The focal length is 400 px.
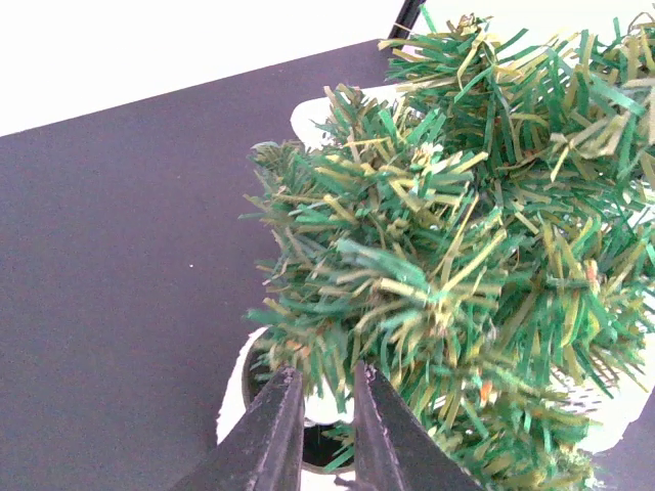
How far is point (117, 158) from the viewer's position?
0.39 m

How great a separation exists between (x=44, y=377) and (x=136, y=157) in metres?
0.22

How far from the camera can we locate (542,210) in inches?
5.40

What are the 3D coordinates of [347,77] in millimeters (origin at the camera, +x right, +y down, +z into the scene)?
(30, -271, 635)

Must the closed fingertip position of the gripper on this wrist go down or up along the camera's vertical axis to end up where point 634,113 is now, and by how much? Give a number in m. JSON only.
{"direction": "up", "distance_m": 0.075}

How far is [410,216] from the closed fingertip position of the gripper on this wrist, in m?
0.05

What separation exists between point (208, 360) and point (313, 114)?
227 millimetres

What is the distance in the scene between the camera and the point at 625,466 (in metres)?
0.37

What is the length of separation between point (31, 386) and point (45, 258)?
0.327 ft

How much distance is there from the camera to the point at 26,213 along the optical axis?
323mm

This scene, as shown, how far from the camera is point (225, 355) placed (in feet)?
1.01

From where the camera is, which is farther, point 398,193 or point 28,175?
point 28,175

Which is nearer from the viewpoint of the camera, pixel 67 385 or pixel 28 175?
pixel 67 385

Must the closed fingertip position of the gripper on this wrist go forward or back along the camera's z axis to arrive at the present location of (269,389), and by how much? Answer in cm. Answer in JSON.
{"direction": "back", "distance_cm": 1.8}

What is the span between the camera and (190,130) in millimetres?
443

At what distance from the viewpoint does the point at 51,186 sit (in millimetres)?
345

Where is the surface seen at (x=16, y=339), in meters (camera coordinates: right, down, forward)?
(-0.210, 0.061, 0.268)

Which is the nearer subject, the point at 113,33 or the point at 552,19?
the point at 113,33

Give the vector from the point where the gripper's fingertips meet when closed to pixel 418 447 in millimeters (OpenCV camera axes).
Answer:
(12, -4, -38)

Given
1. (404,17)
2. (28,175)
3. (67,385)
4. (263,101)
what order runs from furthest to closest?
(404,17)
(263,101)
(28,175)
(67,385)

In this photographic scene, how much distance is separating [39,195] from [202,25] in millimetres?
253

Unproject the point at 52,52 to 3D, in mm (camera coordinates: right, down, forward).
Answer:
(-240, -170, 347)

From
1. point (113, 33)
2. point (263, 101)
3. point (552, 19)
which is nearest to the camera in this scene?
point (113, 33)

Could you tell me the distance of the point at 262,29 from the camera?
1.705ft

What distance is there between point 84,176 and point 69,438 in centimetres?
22.5

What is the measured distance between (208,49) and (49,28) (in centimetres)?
17.6

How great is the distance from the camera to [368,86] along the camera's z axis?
641mm
